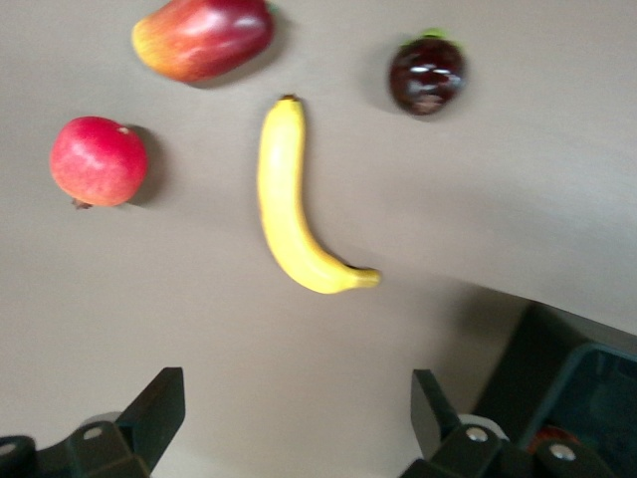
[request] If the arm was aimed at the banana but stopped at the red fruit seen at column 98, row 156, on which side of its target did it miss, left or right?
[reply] Left
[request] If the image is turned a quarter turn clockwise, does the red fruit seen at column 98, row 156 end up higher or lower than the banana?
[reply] Higher
